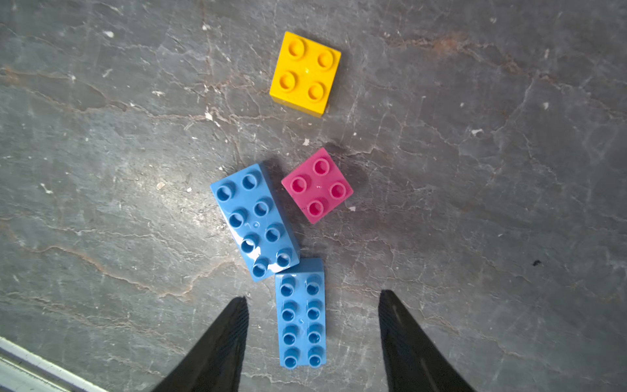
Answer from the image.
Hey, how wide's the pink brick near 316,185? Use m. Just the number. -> 0.031
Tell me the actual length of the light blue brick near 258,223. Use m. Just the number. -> 0.061
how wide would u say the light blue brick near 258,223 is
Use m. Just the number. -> 0.033
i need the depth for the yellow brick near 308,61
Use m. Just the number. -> 0.119
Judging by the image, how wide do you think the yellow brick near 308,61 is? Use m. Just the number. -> 0.032
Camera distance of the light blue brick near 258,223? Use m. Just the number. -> 0.132
